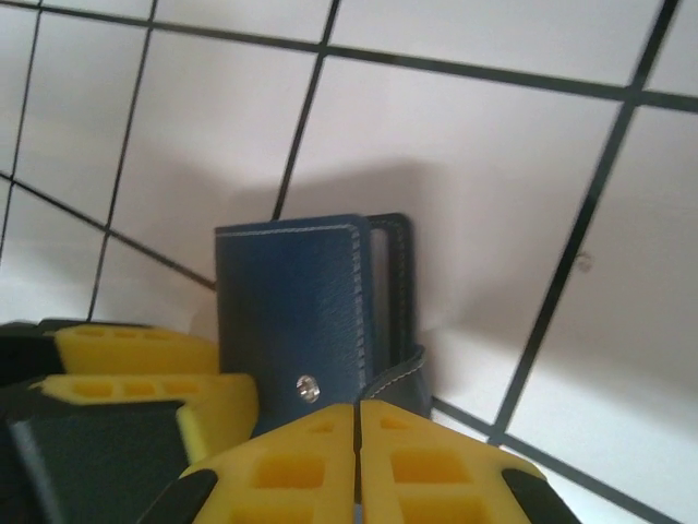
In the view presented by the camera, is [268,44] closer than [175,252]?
Yes

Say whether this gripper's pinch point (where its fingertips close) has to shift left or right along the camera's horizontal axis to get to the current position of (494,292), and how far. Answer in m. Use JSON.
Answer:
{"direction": "right", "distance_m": 0.041}

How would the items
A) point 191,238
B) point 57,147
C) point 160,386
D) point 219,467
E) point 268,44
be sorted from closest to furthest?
point 219,467
point 160,386
point 268,44
point 191,238
point 57,147

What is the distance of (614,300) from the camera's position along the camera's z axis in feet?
0.37

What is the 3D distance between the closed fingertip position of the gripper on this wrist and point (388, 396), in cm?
1.8

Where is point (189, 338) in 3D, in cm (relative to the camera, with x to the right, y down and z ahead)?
(-6.5, 3.0, 17.6)

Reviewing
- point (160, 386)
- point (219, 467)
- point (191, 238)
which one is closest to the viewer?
point (219, 467)

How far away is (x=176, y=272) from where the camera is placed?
7.57 inches

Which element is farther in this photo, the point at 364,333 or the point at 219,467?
the point at 364,333

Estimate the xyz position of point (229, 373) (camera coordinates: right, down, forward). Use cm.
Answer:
(-4.1, 3.7, 14.8)

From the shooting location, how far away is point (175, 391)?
126mm

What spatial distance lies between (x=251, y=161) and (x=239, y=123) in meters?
0.02

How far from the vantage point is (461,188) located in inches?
5.16

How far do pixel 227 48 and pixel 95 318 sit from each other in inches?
5.88

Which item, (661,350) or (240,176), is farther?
(240,176)

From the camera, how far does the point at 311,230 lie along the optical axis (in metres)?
0.12

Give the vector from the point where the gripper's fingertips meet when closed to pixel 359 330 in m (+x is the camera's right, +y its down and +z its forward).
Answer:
(0.001, -0.017, 0.024)

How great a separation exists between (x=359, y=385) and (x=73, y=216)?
197 millimetres

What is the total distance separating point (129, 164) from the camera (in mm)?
207

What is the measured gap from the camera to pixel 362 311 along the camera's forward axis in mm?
116

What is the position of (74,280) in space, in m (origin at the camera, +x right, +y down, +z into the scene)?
(-0.148, 0.007, 0.230)

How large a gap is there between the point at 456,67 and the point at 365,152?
0.04 m

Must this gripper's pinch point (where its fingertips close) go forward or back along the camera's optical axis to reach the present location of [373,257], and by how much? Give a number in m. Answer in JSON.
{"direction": "forward", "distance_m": 0.033}

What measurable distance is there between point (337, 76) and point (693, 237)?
0.12 meters

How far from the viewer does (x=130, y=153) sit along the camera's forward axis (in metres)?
0.21

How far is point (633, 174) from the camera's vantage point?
11.0 cm

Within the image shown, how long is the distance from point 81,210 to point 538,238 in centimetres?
22.3
